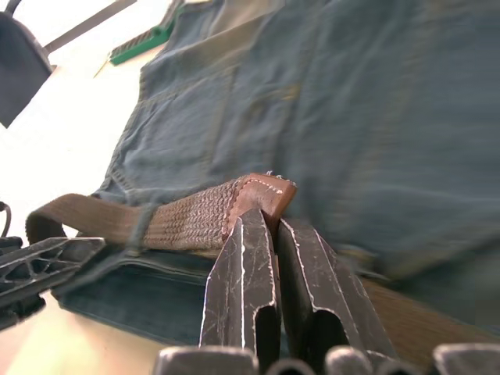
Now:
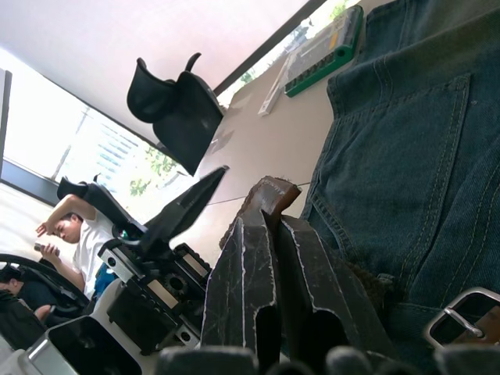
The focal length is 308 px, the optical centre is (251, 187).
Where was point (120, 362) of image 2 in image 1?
out of view
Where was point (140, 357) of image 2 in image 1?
out of view
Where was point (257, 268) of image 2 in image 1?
on the gripper
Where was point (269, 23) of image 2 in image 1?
out of view
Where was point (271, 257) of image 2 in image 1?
on the gripper
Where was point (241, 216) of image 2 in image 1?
on the gripper
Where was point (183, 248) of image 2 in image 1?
out of view
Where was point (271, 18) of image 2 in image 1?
out of view
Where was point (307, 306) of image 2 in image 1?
on the gripper
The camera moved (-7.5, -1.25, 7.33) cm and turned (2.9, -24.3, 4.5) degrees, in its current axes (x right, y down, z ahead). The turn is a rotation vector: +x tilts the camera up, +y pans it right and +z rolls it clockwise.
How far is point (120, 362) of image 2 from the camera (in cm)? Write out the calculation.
Same point in image 1: out of view, so can't triangulate
Depth by eye ~ 15.3 cm
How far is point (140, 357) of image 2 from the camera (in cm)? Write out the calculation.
Same point in image 1: out of view, so can't triangulate
Depth by eye ~ 16.2 cm
